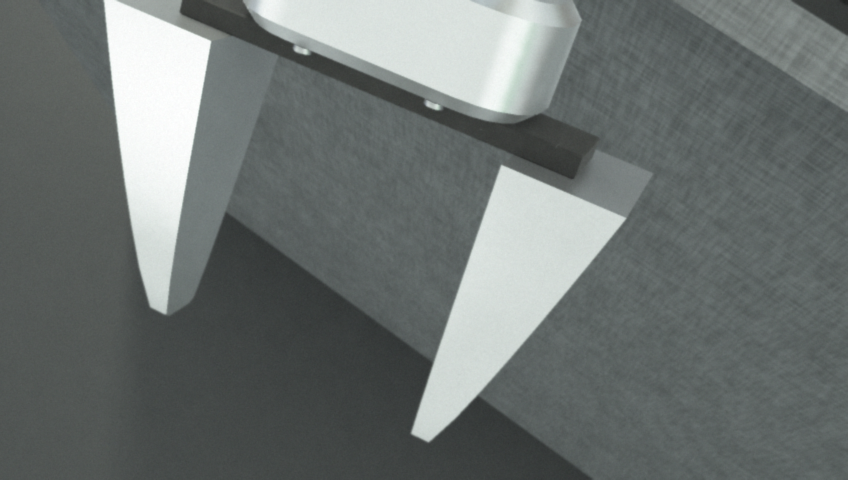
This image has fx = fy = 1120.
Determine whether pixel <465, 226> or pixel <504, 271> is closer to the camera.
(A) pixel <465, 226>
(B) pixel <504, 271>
(B) pixel <504, 271>
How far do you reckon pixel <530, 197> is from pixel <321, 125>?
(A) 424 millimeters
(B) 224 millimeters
(A) 424 millimeters
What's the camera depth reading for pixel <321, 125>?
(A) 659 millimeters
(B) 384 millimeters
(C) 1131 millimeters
(A) 659 millimeters
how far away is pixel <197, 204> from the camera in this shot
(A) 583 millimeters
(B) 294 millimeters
(B) 294 millimeters
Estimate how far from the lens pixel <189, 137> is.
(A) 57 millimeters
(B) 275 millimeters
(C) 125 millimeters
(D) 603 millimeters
(B) 275 millimeters
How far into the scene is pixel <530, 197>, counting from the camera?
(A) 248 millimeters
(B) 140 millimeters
(A) 248 millimeters
